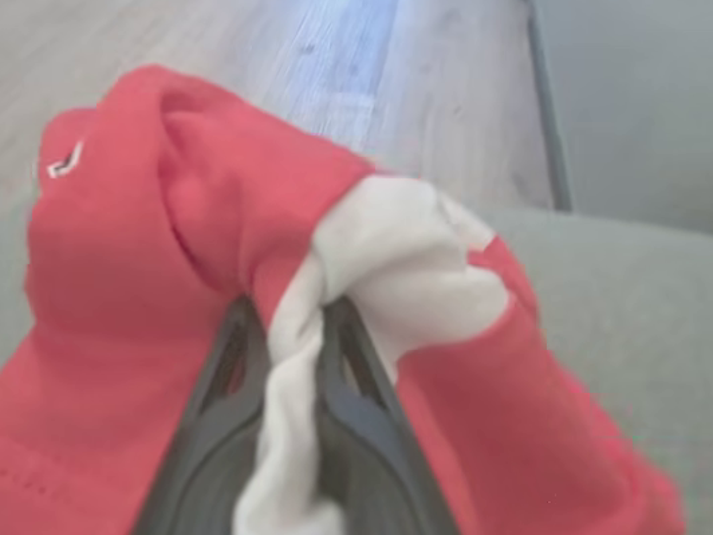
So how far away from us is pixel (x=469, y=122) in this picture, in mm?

1133 mm.

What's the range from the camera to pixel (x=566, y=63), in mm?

934 mm.

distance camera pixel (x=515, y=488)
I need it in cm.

11.8 cm.

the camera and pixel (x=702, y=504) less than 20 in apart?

Yes.

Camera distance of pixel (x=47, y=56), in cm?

111.7 cm.

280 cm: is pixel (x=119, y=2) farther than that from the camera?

No.

